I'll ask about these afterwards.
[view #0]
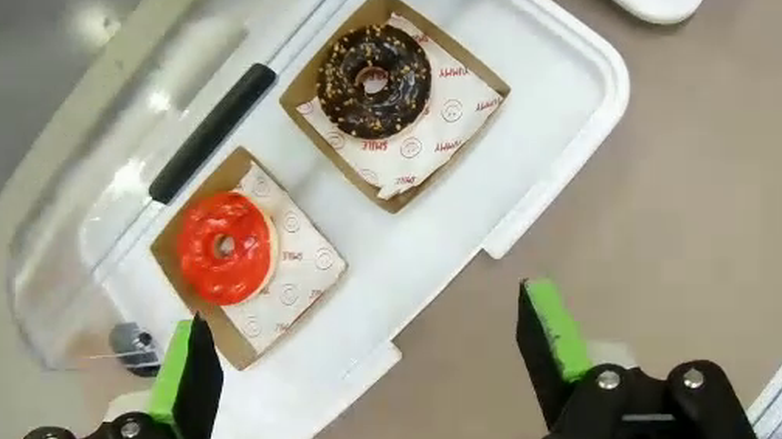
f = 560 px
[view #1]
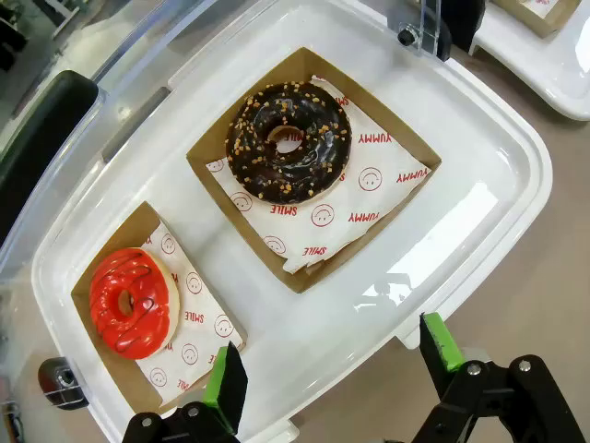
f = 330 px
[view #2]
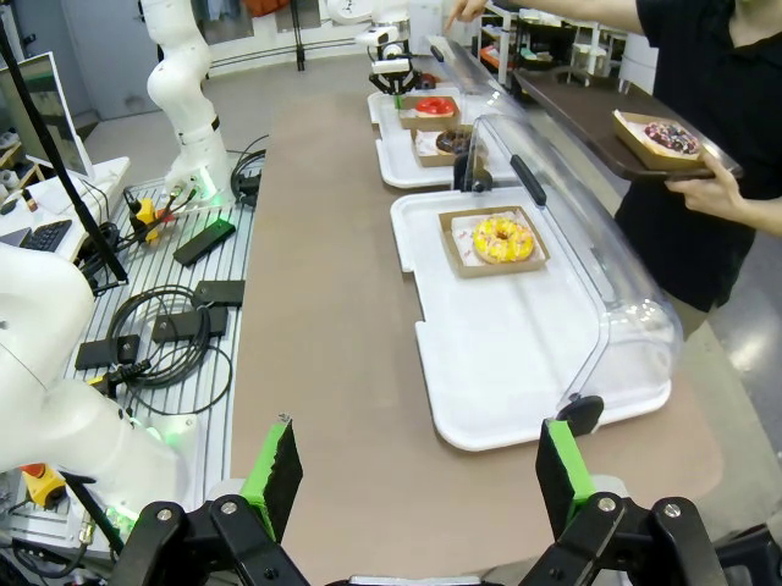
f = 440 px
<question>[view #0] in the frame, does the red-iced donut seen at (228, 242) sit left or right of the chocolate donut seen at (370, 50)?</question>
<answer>Left.</answer>
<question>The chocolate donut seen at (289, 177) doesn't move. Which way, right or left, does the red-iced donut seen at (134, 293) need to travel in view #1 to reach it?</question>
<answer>Right.</answer>
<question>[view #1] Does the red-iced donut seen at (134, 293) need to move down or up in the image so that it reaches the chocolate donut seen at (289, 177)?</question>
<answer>Up.</answer>
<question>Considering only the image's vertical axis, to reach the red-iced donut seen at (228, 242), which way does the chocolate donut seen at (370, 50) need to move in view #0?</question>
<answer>Down.</answer>
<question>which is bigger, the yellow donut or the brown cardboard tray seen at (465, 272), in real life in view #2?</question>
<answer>The brown cardboard tray.</answer>
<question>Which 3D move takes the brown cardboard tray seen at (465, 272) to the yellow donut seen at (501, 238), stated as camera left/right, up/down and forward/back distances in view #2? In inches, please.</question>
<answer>2.4 inches right; 2.1 inches up; 1.2 inches forward.</answer>
